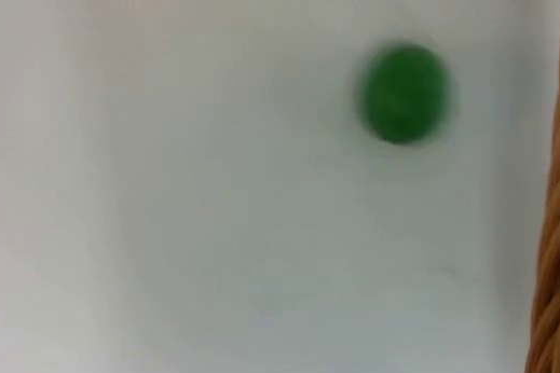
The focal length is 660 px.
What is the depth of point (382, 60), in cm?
32.2
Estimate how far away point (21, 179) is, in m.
0.280
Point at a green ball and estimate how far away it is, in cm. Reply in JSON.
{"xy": [405, 81], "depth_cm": 32.5}
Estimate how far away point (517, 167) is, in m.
0.344
